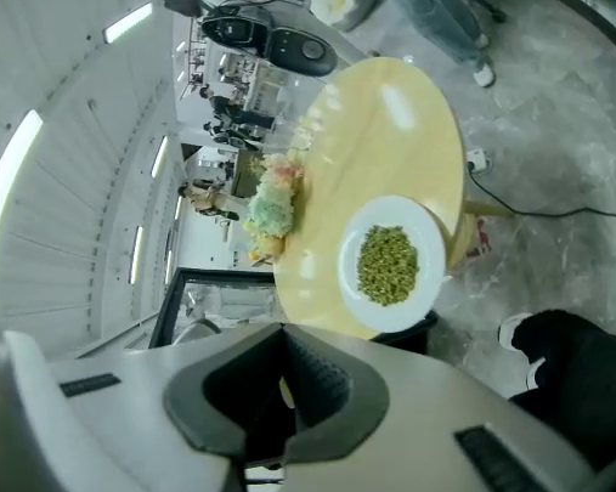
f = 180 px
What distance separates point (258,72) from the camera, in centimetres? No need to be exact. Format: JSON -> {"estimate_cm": 244}
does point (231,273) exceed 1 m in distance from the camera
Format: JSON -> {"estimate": false}
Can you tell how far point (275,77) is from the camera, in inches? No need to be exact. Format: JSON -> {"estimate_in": 104}
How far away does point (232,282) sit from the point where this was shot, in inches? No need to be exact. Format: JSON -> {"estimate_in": 25}
